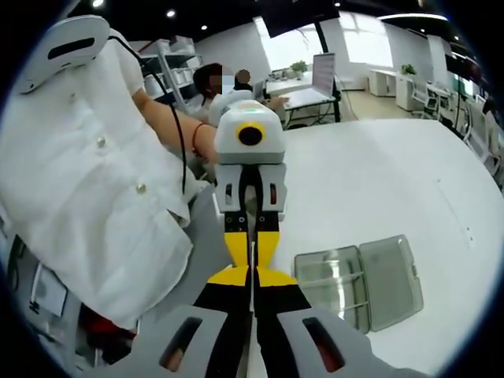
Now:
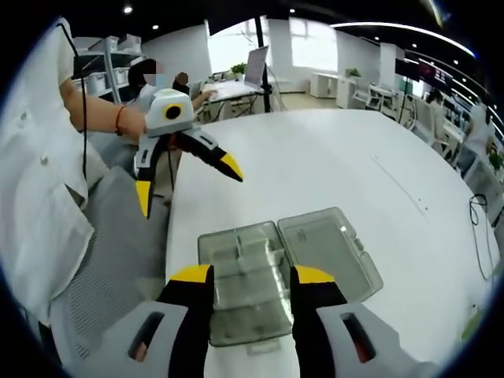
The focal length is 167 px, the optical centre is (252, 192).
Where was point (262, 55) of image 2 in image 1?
[328, 62]
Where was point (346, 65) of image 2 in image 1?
[401, 61]
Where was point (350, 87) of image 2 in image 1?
[408, 86]
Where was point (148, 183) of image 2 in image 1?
moved
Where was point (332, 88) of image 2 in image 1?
[391, 86]
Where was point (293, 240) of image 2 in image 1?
[369, 264]
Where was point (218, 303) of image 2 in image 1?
hidden
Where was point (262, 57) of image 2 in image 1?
[329, 64]
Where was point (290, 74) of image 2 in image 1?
[349, 71]
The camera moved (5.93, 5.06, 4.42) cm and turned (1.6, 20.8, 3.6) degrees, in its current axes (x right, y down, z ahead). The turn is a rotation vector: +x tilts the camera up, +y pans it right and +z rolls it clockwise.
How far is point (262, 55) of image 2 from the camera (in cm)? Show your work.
Match in image 1: (328, 62)
Lens distortion: too large to triangulate
Depth ≈ 60.2 cm
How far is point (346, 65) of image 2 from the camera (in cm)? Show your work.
Match in image 1: (401, 61)
Lens distortion: too large to triangulate
Depth ≈ 343.8 cm
